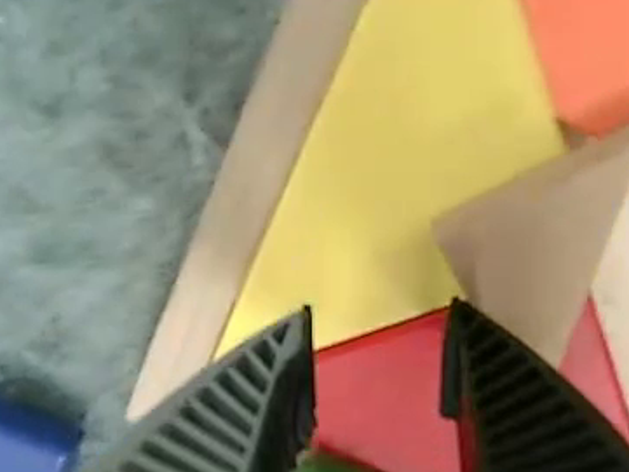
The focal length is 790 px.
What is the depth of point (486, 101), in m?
0.11
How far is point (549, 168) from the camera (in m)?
0.11
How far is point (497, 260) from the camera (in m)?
0.11
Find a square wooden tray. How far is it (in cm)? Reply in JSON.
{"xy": [305, 39], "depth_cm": 10.7}
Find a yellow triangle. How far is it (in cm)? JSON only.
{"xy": [403, 141], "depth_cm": 10.9}
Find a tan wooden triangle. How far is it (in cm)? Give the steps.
Position in the image: (544, 246)
Endpoints: (475, 195), (607, 246)
Span in the image = √((607 − 475)² + (246 − 195)²) = 142 px
Physical span ≈ 1.9 cm
Depth = focal length × physical span ÷ span in the image = 790 × 1.9 ÷ 142 = 10.6 cm
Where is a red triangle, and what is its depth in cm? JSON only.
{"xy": [387, 403], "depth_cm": 12.1}
